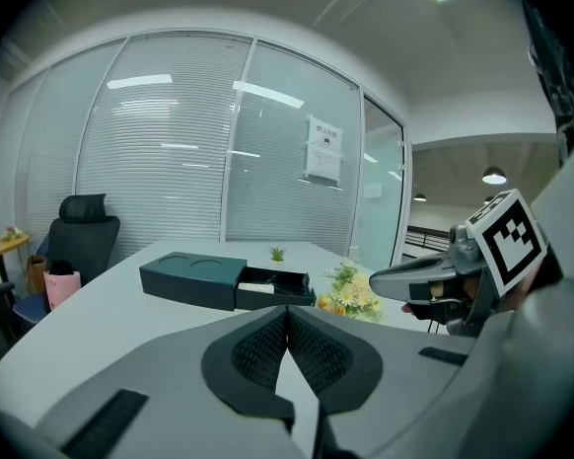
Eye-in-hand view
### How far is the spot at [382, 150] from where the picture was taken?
roughly 61.0 inches

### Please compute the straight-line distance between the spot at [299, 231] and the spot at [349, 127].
roughly 43.0 inches

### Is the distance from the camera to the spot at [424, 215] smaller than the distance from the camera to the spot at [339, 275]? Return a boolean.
false

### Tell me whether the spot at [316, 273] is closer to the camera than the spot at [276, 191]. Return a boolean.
true

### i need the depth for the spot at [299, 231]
roughly 44.5 inches

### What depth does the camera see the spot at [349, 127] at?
roughly 47.0 inches

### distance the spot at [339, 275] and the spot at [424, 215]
roughly 143.1 inches

